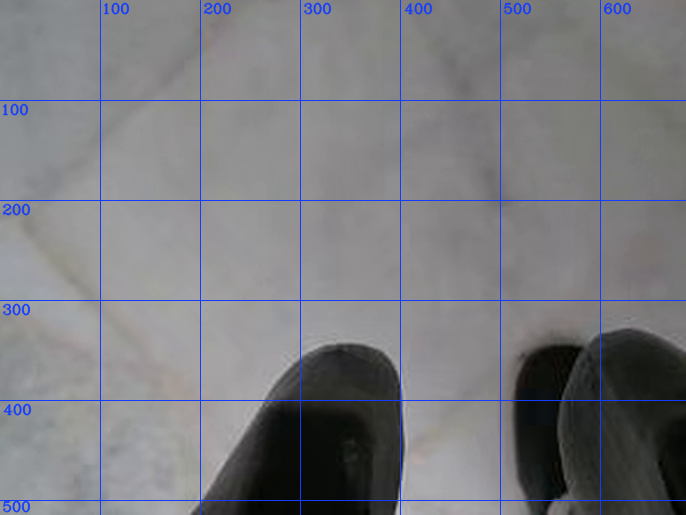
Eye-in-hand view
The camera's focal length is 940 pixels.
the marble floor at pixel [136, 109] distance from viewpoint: 27.6 inches.
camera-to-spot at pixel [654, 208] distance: 25.5 inches.
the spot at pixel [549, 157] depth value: 25.9 inches.
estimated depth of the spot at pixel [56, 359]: 27.5 inches.
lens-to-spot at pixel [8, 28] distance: 28.3 inches.
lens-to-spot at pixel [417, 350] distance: 26.1 inches.
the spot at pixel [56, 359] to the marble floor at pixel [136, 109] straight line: 7.5 inches.
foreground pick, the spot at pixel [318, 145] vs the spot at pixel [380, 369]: The spot at pixel [380, 369].
